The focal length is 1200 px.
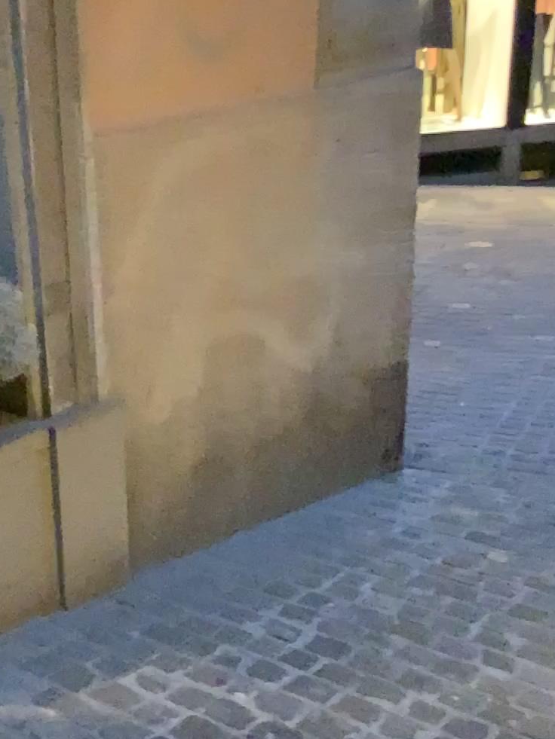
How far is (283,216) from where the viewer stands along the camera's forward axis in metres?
3.48

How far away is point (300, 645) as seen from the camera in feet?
9.64

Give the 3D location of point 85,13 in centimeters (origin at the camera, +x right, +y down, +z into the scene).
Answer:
(-43, -79, 270)

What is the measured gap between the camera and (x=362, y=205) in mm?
3822

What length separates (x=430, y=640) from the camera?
9.98 ft

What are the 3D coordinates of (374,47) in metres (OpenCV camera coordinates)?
(0.28, -0.96, 3.69)

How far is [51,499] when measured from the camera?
9.43ft

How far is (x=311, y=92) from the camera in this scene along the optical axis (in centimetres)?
348

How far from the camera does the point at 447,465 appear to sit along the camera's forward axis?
4.44 meters

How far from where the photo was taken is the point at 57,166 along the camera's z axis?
270 centimetres

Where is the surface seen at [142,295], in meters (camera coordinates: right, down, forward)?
(-0.34, -0.19, 3.03)

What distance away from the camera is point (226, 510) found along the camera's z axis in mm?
3532

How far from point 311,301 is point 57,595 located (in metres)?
1.26
